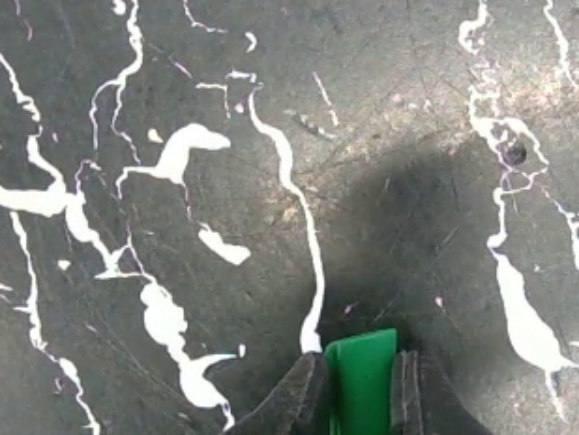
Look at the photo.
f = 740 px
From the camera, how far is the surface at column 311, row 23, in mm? 151 millimetres from the camera.
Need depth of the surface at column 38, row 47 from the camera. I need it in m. Looks like 0.159 metres.
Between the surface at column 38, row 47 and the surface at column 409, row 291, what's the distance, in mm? That's roughly 89 millimetres.
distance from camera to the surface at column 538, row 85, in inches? Roughly 5.7 inches from the viewpoint.
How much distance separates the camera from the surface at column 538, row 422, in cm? Estimated at 14.5 centimetres.
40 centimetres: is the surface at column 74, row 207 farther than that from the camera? No
